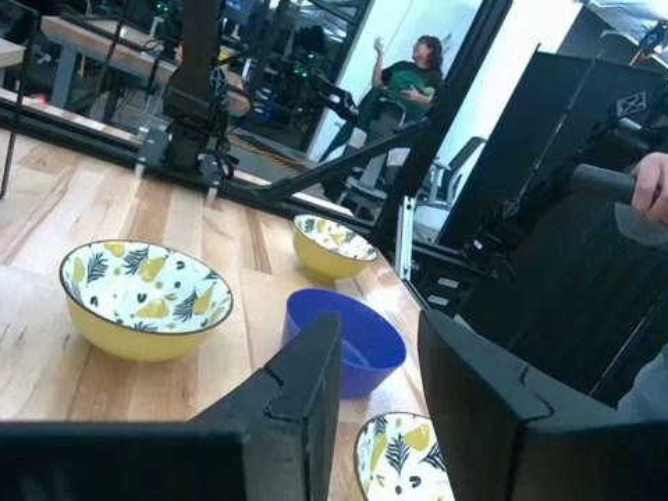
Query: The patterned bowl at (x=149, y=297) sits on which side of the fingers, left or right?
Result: left
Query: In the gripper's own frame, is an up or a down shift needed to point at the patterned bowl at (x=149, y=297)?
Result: down
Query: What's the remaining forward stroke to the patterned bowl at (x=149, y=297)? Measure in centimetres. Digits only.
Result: 25.2
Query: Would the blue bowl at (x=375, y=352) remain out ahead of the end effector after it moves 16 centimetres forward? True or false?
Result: True
